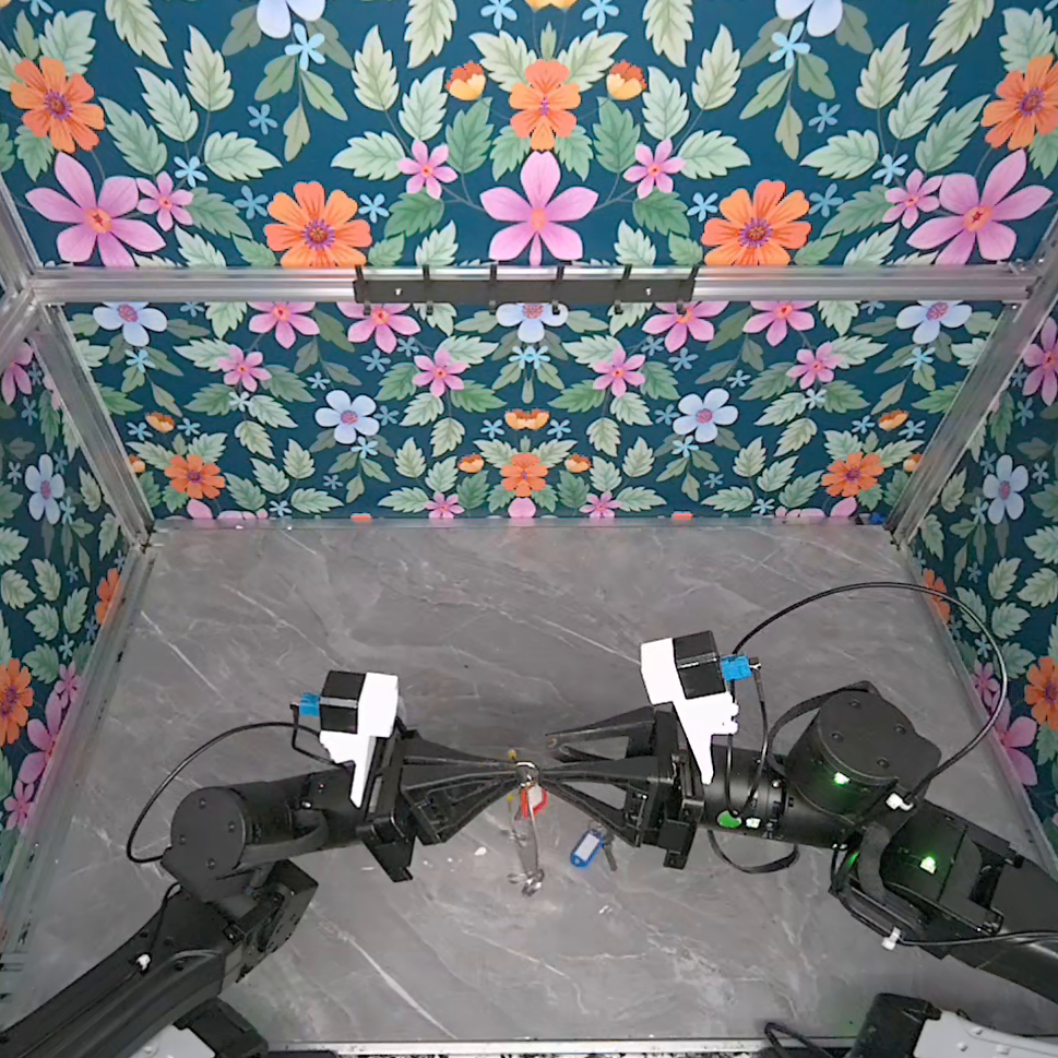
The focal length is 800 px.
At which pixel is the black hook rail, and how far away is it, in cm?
(560, 292), 94.1 cm
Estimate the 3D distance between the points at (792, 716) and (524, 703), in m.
0.550
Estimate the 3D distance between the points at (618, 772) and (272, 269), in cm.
74.2
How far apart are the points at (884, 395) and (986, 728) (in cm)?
46.9
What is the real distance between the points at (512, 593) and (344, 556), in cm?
25.9
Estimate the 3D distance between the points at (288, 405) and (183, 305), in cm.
18.3
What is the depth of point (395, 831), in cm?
51.7
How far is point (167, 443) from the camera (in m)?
1.152
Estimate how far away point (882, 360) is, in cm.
105.5
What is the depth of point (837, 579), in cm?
116.4
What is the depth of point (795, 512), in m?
1.267
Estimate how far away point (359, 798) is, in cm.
53.7
